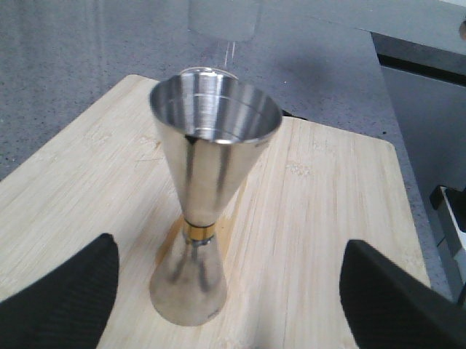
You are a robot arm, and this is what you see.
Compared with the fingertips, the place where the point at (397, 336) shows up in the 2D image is lower.
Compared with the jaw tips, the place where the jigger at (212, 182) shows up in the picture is higher.
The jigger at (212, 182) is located 0.028 meters from the end effector's fingertips.
